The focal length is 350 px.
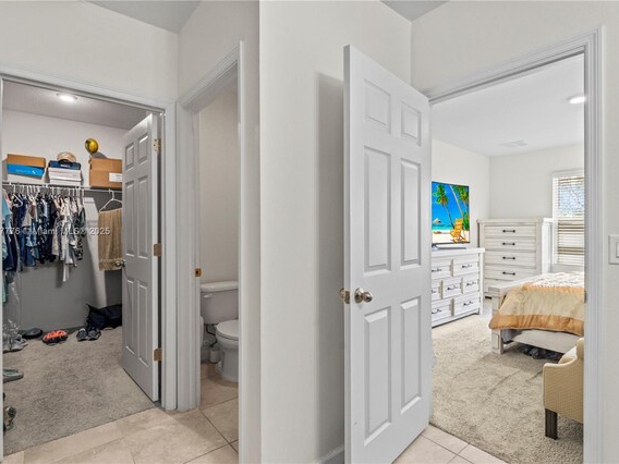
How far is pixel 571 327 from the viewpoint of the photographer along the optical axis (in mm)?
2933

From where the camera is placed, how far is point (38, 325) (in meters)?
4.18

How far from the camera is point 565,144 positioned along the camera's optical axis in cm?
527

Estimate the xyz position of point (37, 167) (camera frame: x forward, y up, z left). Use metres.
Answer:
(4.14, 0.74, 3.10)

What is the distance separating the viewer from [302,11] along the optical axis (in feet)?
5.52

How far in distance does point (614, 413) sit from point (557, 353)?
2260 millimetres

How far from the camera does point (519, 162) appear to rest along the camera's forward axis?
591 centimetres

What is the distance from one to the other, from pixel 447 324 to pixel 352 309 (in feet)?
11.4

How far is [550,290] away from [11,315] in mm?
5470

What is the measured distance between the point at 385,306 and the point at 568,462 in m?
1.28

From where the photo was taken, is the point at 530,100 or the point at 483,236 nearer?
the point at 530,100

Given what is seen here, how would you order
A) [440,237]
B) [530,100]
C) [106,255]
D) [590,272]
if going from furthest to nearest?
1. [440,237]
2. [106,255]
3. [530,100]
4. [590,272]

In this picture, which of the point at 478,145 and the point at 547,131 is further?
the point at 478,145

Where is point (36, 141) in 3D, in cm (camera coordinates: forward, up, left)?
(424, 106, 318)

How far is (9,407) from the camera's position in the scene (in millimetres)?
2327

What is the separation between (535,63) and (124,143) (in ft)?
9.44

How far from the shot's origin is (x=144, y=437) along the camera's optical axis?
2109 millimetres

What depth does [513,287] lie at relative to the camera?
3.36 m

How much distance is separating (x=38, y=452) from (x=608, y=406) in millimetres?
2831

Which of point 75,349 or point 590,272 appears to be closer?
point 590,272

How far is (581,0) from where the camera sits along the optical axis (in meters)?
1.50

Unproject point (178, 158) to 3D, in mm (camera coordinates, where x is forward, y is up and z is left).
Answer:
(2389, 491, 872)

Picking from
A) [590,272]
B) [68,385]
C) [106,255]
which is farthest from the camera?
[106,255]
